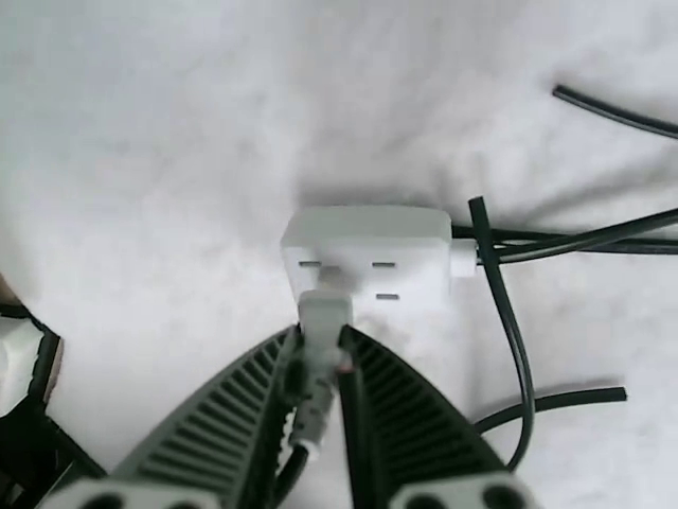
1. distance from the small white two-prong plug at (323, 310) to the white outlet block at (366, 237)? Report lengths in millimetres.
roughly 28 mm
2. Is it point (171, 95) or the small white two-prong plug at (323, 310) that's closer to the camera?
the small white two-prong plug at (323, 310)
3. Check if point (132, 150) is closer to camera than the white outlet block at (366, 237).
no
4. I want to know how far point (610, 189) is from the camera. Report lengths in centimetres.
roughly 14.3 cm
